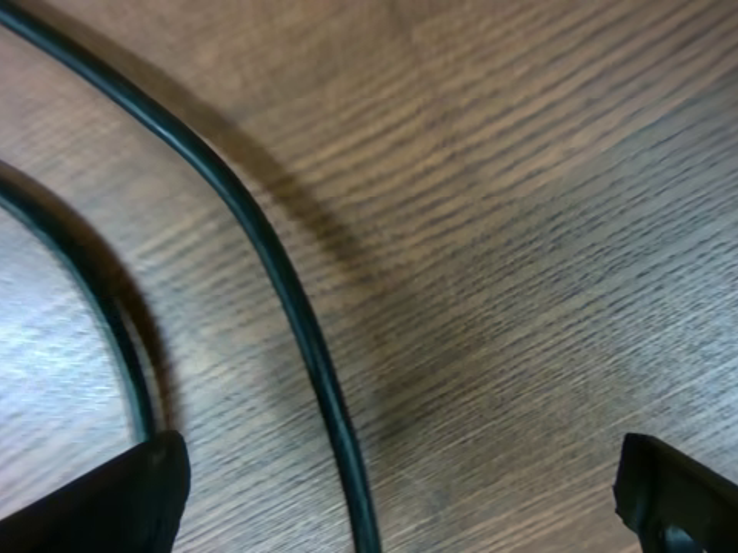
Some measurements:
**Question:** Depth to point (228, 88), please. Use m.
**Answer:** 0.114 m

**Question:** what is distance of point (280, 275) to the camera
Use m.
**Answer:** 0.117 m

**Question:** Tell me the distance from the viewpoint to point (683, 367). Use m.
**Answer:** 0.120 m

**Question:** What's the range from the camera to point (73, 43) (m)?
**Answer:** 0.112 m

**Question:** Taking 0.07 m as the threshold, is point (595, 500) beyond it from the camera? Return a boolean.
**Answer:** true

